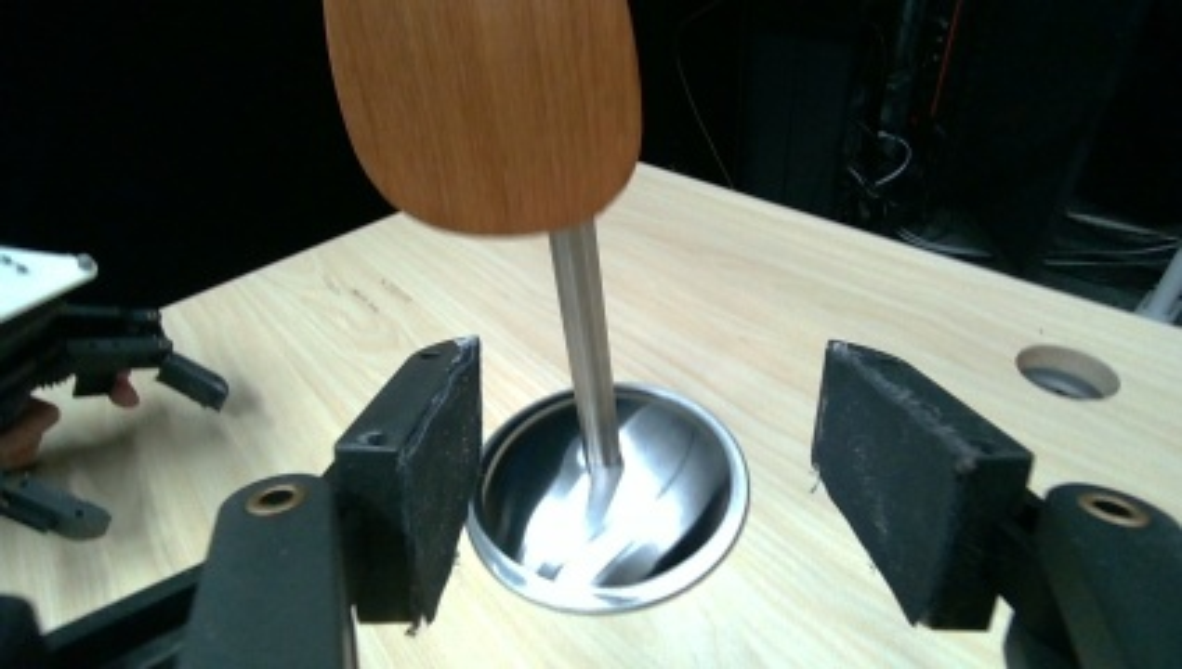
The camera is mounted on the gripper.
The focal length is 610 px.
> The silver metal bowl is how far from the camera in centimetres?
I'd estimate 29.9 cm.
